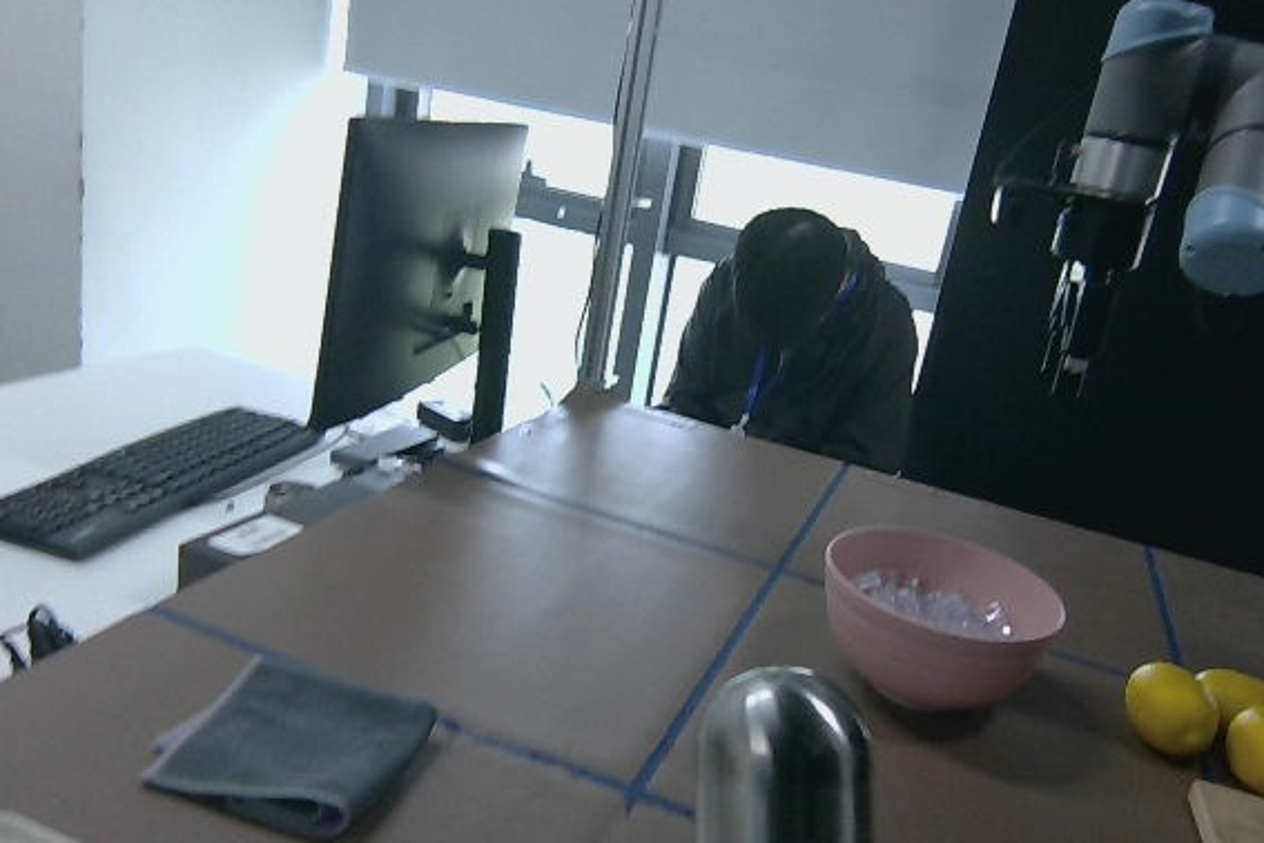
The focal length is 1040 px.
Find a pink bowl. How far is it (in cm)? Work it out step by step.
Position in the image: (924, 667)
Edges: (825, 589), (1040, 656)
Apparent span = sqrt((1040 - 825)^2 + (656 - 589)^2) = 225 px
Real span ≈ 16.9 cm
Distance from the camera = focal length * real span / apparent span = 1040 * 16.9 / 225 = 78.1 cm
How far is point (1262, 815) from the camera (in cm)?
72.6
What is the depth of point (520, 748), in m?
0.681
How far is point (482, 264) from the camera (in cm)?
144.9
